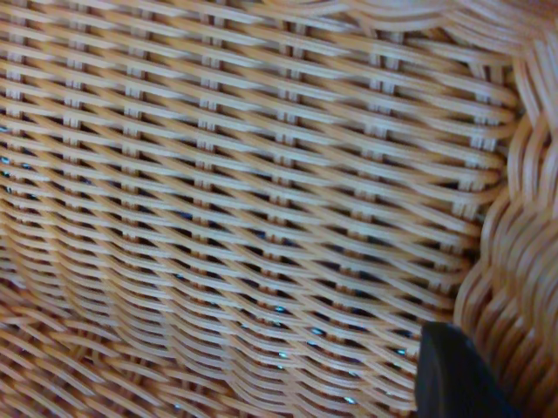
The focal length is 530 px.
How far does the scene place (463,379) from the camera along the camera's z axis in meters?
0.10

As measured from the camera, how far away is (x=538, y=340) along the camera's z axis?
11.3 centimetres

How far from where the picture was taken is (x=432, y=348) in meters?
0.11

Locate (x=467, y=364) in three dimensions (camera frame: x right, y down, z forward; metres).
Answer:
(0.036, 0.028, 0.101)

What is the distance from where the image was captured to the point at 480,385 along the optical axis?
0.309ft

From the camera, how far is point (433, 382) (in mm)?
105

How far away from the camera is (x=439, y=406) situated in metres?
0.09

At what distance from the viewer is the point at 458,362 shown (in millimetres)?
102

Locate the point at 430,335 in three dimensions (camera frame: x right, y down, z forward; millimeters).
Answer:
(33, 26, 114)

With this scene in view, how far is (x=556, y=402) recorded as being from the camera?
10.6 centimetres

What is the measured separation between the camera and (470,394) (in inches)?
3.62
